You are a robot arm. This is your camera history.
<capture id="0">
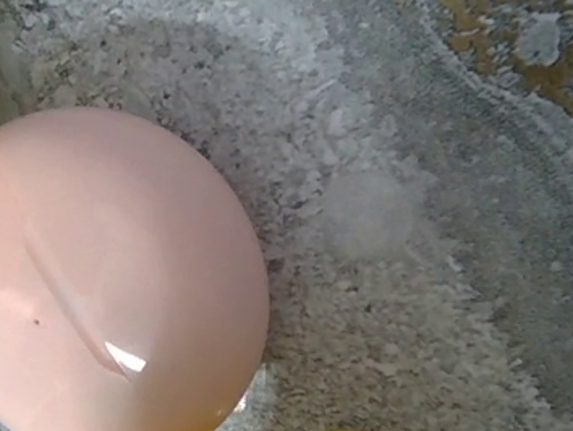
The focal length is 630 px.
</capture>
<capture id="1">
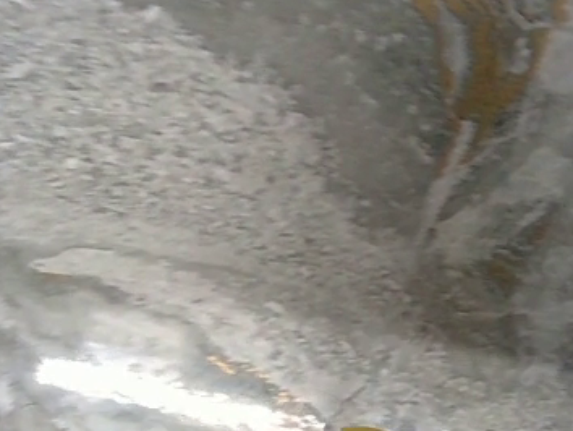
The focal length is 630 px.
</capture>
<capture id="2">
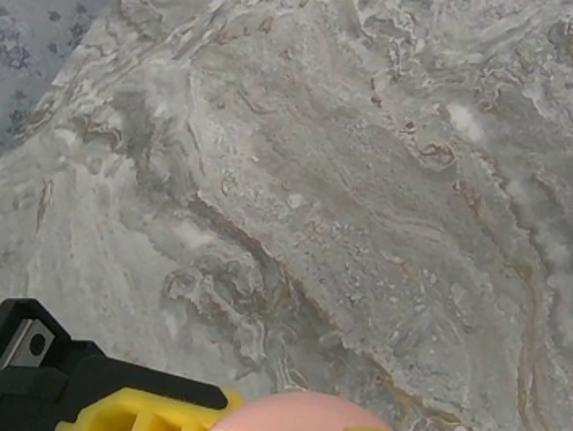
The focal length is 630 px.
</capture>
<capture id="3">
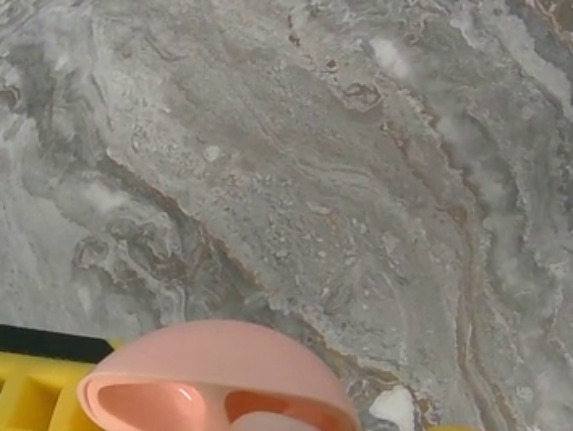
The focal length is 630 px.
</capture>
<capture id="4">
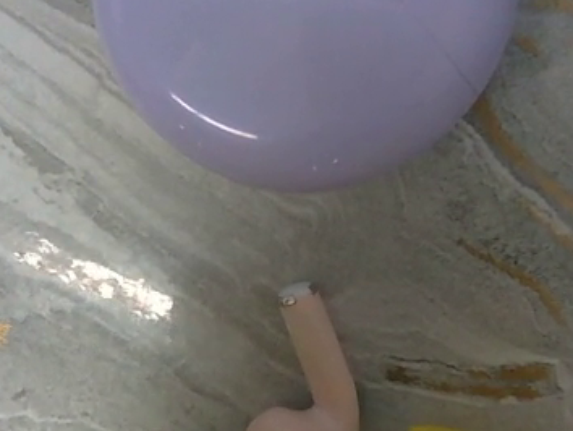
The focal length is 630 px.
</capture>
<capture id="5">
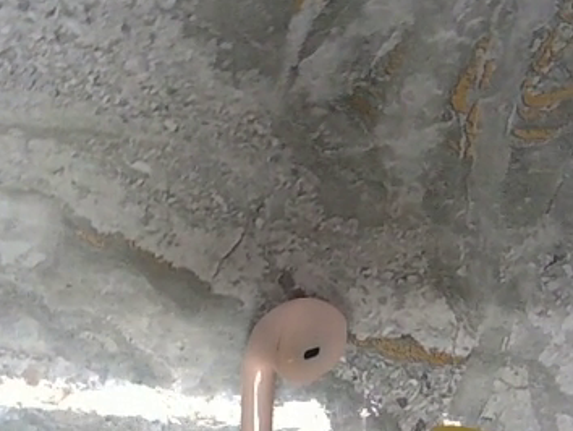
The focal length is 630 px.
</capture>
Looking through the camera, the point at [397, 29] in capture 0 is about 7.5 centimetres away.
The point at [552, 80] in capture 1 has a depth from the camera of 10.0 centimetres.
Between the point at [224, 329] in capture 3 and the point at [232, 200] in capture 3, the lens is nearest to the point at [224, 329] in capture 3.
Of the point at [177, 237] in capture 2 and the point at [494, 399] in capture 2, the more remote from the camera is the point at [177, 237] in capture 2.
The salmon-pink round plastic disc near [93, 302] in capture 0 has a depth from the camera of 7.3 centimetres.
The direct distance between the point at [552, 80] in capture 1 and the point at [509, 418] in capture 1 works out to 5.9 centimetres.
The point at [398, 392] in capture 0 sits 8.7 centimetres from the camera.
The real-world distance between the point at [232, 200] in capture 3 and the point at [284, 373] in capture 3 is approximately 25.5 centimetres.
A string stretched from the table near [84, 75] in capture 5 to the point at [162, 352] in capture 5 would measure 5.4 centimetres.
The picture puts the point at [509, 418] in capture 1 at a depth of 11.3 centimetres.
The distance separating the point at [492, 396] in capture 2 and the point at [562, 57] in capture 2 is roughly 18.8 centimetres.
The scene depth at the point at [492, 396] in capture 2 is 29.4 centimetres.
